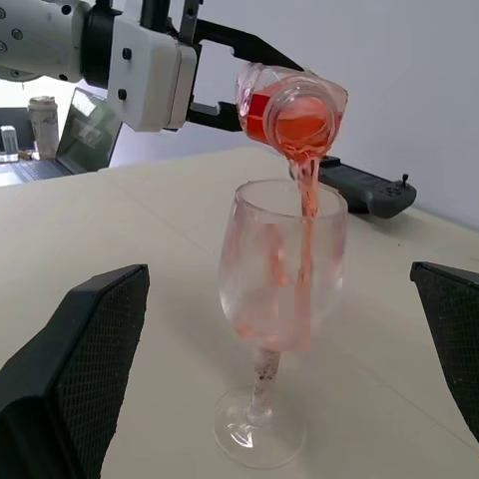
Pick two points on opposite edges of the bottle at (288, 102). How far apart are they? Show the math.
Real span ≈ 4.7 cm
Edge pixels: (268, 143), (304, 71)
Apparent span = √((304 − 268)² + (143 − 71)²) = 80 px
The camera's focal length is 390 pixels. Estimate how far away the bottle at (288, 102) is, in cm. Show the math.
Distance from the camera = focal length × real span ÷ apparent span = 390 × 4.7 ÷ 80 = 22.9 cm
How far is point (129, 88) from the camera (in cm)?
21.1
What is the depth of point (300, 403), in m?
0.300
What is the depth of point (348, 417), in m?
0.293
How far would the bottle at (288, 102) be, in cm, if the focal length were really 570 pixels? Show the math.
Distance from the camera = focal length × real span ÷ apparent span = 570 × 4.7 ÷ 80 = 33.5 cm
